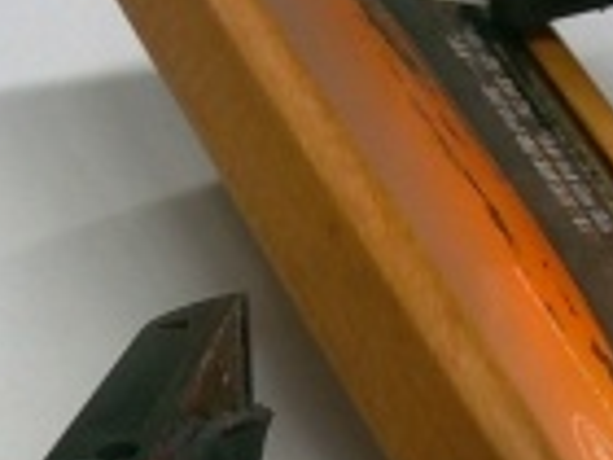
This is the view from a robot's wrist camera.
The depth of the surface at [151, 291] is 209 mm.
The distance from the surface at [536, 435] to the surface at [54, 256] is 114 mm.
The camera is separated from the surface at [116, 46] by 266 mm.
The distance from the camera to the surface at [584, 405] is 162 mm.
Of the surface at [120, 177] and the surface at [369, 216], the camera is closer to the surface at [369, 216].
